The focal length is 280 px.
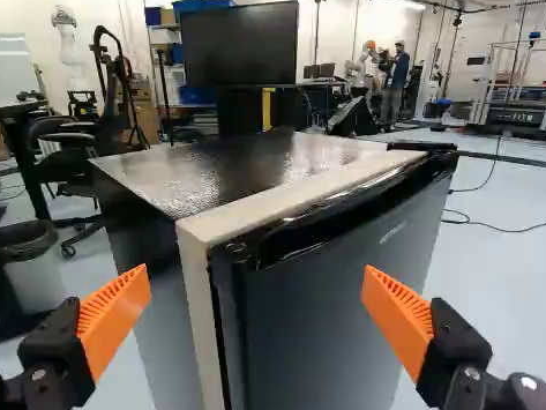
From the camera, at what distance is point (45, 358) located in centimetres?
9.7

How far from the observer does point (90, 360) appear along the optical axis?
113 millimetres

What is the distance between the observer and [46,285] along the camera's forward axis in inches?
43.65

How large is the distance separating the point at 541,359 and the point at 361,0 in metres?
7.632

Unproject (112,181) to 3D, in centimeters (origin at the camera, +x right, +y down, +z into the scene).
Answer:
(-20.9, -3.0, 34.6)

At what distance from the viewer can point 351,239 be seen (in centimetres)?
26.9

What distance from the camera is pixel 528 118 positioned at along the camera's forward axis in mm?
4748

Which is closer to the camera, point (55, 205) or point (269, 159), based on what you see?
point (269, 159)

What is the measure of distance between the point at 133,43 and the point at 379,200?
16.762 feet

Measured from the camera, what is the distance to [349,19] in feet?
21.225

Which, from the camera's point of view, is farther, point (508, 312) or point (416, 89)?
point (416, 89)

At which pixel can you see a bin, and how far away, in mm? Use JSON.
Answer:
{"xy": [22, 252], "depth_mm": 1011}

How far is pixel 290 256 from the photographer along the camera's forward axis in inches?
8.33

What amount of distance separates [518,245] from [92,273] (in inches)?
99.05

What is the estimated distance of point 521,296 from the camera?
1.338 meters

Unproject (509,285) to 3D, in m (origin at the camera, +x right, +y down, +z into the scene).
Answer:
(1.166, 0.400, 1.407)

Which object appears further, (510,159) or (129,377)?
(510,159)

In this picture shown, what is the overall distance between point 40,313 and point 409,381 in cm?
143.2
